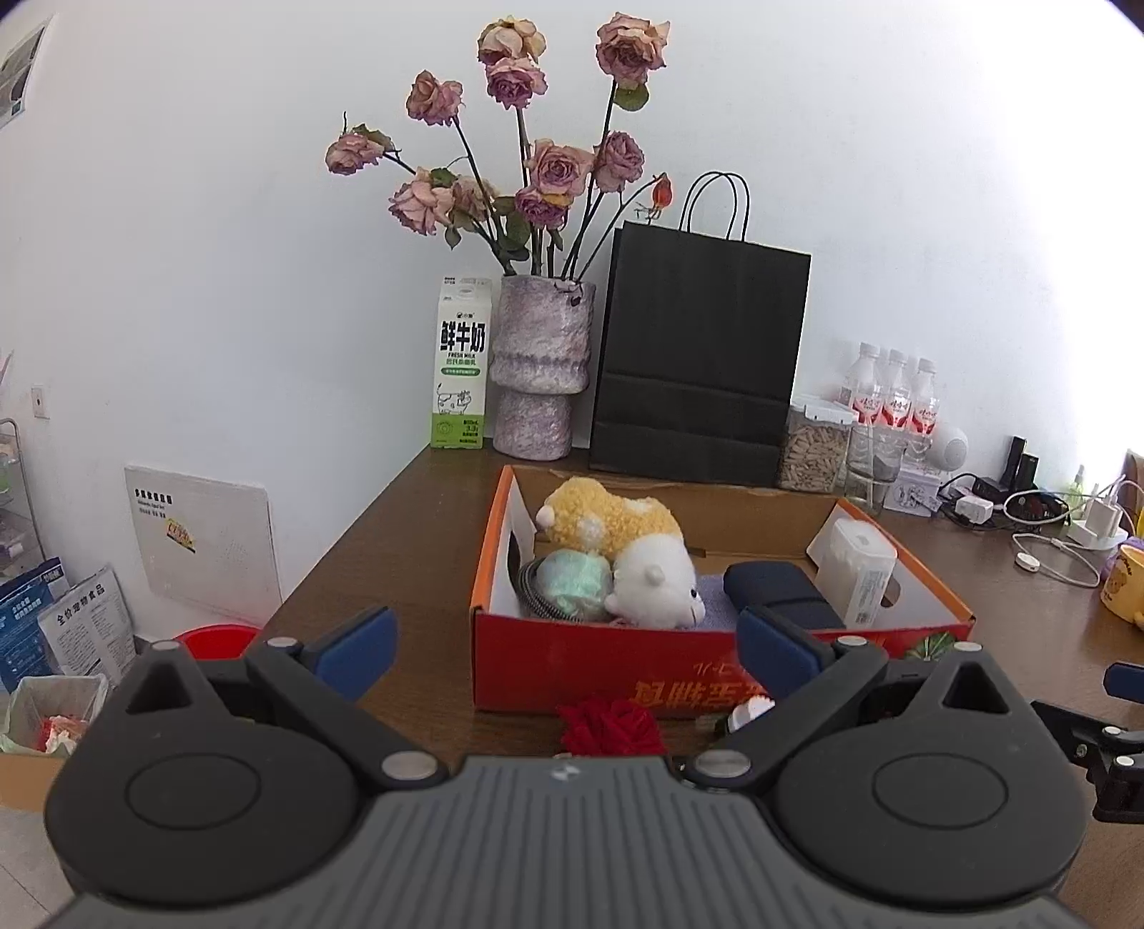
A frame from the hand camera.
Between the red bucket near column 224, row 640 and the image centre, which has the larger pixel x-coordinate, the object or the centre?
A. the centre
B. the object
A
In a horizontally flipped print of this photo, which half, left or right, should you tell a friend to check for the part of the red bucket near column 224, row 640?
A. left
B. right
B
